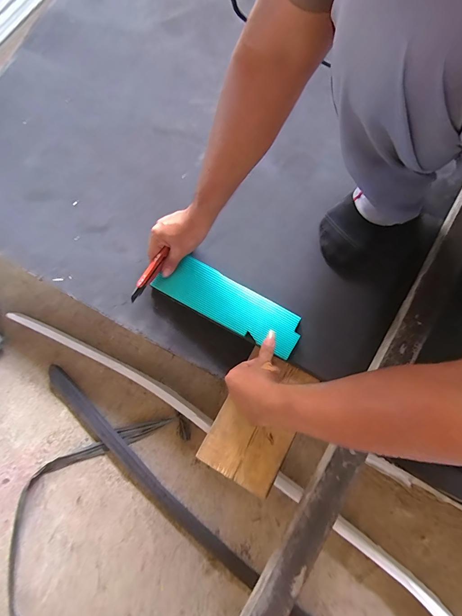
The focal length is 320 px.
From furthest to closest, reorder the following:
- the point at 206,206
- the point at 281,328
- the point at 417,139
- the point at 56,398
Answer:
the point at 56,398
the point at 281,328
the point at 206,206
the point at 417,139

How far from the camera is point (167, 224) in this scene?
543 mm

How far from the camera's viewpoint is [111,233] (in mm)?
648

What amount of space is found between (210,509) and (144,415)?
22.9 cm

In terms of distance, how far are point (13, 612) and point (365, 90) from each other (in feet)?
3.095

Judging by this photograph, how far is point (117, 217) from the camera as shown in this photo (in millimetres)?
659

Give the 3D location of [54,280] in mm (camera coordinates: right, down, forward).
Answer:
(-335, -52, 604)

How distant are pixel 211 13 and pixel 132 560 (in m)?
1.197

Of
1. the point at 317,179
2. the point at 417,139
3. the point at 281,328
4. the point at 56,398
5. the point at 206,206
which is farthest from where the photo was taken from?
the point at 56,398

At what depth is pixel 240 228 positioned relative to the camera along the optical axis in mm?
627

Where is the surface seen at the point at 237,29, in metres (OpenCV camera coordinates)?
(0.014, -0.659, 0.753)

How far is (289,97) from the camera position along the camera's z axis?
389mm

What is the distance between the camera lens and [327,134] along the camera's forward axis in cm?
61.9

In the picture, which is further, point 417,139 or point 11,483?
point 11,483

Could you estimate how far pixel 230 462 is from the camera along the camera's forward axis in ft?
1.720

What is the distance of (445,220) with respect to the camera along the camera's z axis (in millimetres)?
603

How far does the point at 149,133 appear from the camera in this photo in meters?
0.700

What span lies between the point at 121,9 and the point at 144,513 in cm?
110.7

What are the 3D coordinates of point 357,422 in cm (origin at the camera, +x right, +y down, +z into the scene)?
(11.8, 10.7, 29.7)

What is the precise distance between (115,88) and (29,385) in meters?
0.696

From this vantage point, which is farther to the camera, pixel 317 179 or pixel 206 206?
pixel 317 179

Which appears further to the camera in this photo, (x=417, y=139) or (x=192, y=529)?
(x=192, y=529)

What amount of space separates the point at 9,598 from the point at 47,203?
0.757 m
